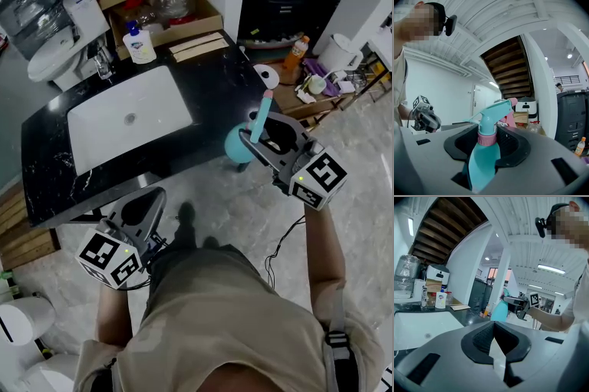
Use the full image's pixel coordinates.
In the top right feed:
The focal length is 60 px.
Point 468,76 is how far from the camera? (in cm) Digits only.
250
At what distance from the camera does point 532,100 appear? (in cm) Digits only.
122
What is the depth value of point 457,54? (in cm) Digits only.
153
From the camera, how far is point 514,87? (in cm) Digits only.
222
